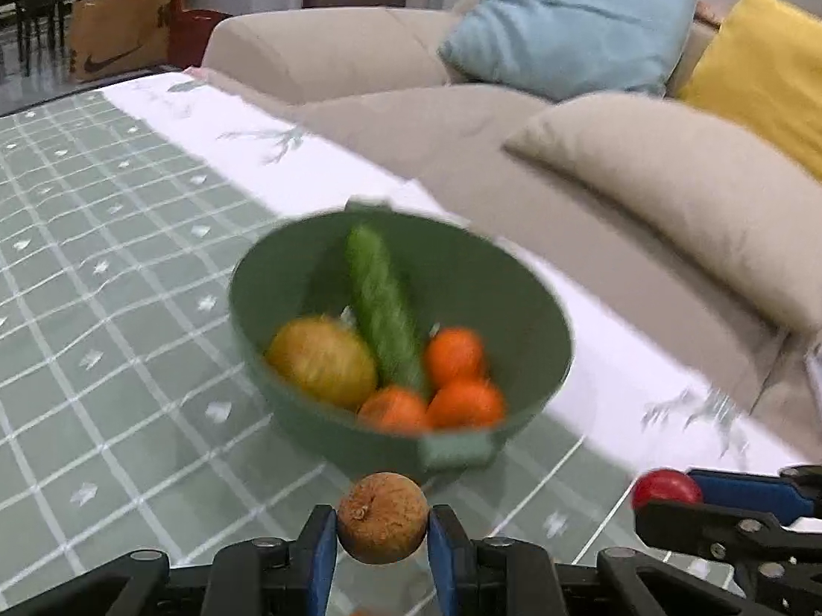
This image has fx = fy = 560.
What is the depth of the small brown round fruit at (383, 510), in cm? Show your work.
Real span: about 2.5 cm
Edge pixels: (383, 472), (383, 564)
Apparent span = 564 - 472 = 92 px
Distance = focal length * real span / apparent span = 560 * 2.5 / 92 = 15.2 cm
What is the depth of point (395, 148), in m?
0.64
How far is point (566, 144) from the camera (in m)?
0.60
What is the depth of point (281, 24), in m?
0.80
